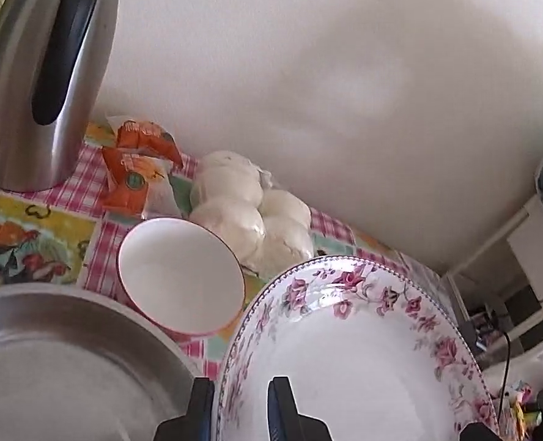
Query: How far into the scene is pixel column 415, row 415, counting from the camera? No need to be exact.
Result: It's 18 centimeters away.
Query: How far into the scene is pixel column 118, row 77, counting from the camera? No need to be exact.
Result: It's 46 centimeters away.
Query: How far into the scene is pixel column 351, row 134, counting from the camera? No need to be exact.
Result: It's 57 centimeters away.
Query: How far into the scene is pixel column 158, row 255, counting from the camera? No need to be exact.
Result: It's 32 centimeters away.
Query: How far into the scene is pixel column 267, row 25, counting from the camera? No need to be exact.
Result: It's 44 centimeters away.
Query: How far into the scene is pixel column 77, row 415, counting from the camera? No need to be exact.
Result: It's 20 centimeters away.
